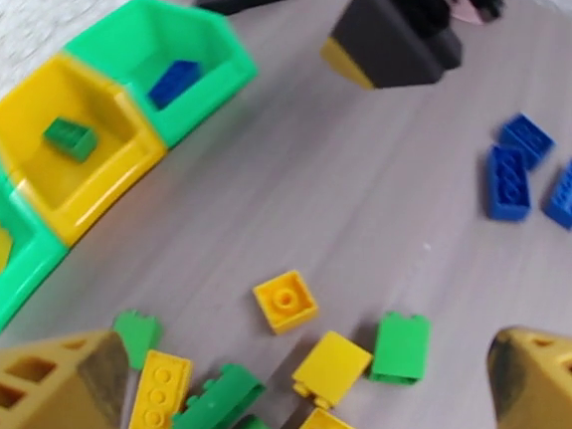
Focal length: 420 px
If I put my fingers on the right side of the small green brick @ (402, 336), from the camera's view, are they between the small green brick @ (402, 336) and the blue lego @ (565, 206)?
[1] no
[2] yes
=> 2
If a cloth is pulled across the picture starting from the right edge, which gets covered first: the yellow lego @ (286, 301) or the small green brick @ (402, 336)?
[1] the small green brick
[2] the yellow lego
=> 1
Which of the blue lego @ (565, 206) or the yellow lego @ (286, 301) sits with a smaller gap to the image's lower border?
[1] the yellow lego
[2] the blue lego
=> 1
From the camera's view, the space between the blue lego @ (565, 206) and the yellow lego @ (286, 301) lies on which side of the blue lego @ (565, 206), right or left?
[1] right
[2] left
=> 2
